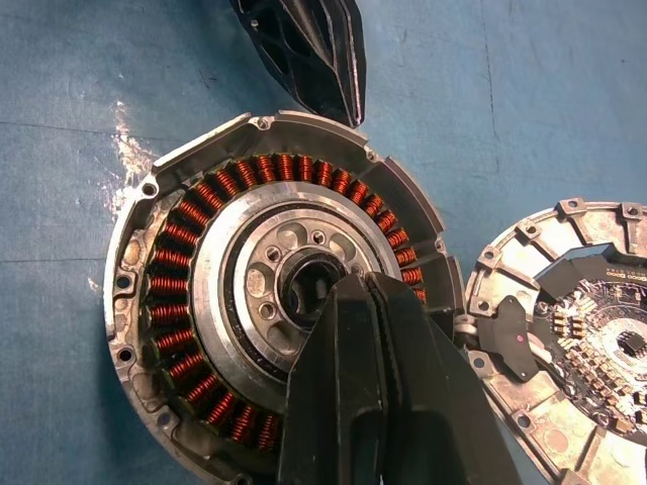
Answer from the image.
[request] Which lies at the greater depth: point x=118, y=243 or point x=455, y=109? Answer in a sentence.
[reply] I think point x=455, y=109.
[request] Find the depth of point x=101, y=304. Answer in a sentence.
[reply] Point x=101, y=304 sits about 4.2 in away.
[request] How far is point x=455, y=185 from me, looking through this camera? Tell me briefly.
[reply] 7.1 in from the camera.
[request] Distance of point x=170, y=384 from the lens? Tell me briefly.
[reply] Maybe 3.4 in.
